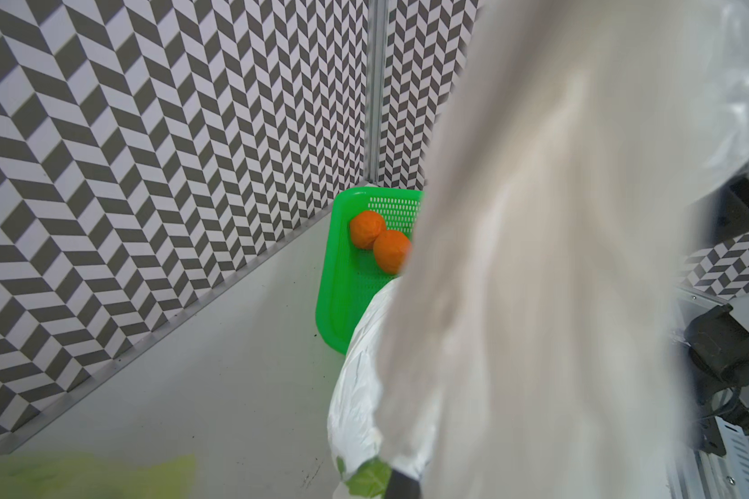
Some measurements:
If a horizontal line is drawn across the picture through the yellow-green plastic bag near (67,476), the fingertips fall above it.
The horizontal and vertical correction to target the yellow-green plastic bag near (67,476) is 13.5 inches to the left and 9.1 inches down.
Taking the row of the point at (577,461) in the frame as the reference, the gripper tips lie above it.
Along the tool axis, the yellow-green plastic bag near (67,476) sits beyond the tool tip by 4.6 inches.
